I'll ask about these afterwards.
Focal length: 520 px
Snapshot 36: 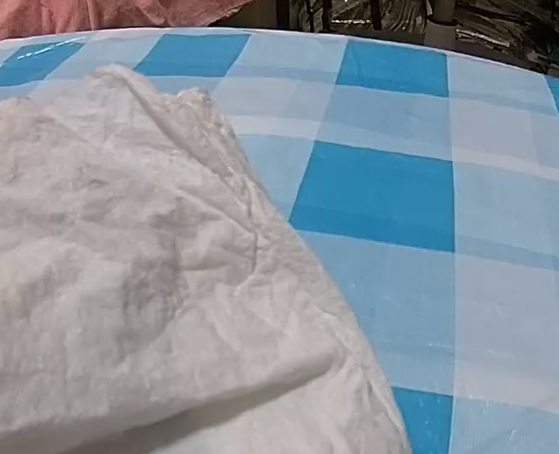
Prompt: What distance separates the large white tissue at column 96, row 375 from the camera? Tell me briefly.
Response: Approximately 0.072 m.

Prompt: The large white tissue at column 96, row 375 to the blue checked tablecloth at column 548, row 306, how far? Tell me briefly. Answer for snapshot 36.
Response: Around 0.129 m, point to point.

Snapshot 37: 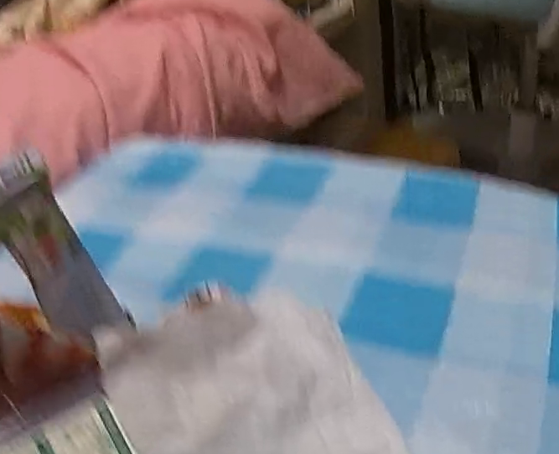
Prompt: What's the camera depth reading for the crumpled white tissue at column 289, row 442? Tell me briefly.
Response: The crumpled white tissue at column 289, row 442 sits about 0.177 m away.

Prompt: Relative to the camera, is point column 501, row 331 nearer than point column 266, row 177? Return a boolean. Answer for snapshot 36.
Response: true

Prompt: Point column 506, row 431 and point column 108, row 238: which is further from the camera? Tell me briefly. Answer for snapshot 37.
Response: Farther: point column 108, row 238

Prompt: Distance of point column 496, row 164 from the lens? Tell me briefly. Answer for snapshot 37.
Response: It's 0.873 m away.

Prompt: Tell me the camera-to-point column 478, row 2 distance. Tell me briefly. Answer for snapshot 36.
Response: It's 1.220 m away.

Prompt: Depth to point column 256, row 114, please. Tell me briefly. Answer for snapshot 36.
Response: Roughly 0.225 m.

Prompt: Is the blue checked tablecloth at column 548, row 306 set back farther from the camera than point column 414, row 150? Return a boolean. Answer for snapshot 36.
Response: false

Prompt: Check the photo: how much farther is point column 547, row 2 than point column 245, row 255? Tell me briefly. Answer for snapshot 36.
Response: Around 1.101 m, I think.

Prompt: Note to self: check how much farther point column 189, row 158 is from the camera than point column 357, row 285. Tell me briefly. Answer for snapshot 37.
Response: Just about 0.154 m.

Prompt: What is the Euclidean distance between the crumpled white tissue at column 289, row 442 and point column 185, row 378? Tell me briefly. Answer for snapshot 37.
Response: 0.045 m

